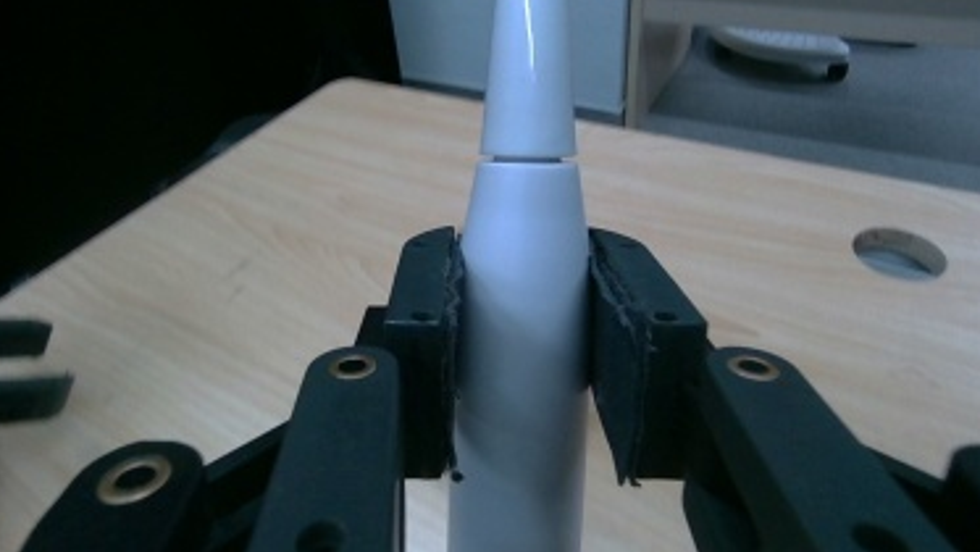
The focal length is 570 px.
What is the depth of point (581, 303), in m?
0.096
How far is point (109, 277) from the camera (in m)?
0.432
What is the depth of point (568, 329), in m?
0.094
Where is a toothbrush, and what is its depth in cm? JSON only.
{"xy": [521, 319], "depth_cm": 9.2}
